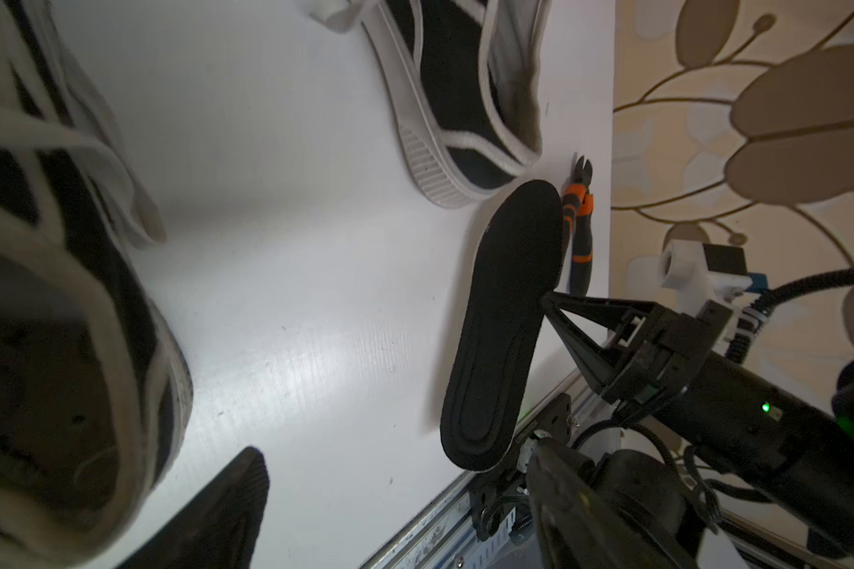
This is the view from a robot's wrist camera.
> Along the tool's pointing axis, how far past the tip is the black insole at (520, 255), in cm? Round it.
20 centimeters along the approach axis.
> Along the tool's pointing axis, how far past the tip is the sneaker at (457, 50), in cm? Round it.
13 centimeters along the approach axis.
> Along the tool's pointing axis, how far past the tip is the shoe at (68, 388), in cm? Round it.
3 centimeters along the approach axis.
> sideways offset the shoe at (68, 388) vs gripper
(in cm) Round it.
Roughly 13 centimeters to the left for the shoe at (68, 388).
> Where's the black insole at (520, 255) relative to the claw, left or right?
Right, judging by the image.
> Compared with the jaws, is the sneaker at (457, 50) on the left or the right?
Right, that's it.
